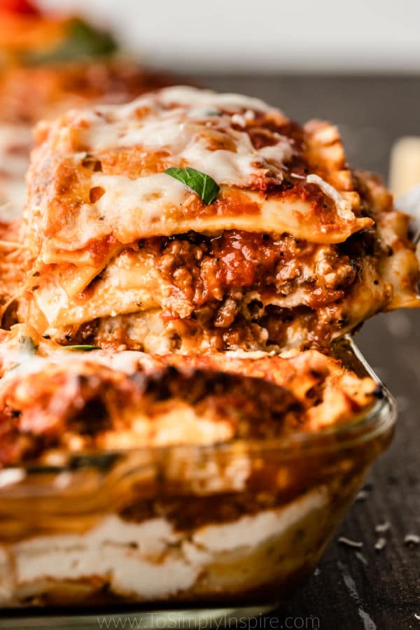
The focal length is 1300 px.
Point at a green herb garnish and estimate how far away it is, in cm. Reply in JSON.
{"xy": [76, 45], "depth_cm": 50.5}
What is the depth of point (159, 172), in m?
0.186
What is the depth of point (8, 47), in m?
0.484
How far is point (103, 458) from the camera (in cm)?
15.0
